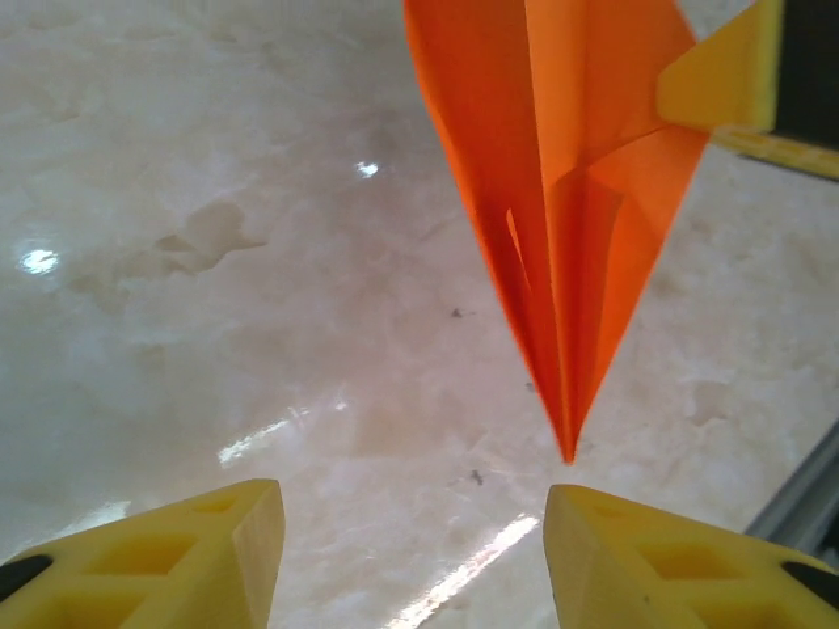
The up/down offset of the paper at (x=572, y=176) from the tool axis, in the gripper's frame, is 4.1 centimeters up.
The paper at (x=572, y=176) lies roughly 11.8 centimeters from the fingertips.
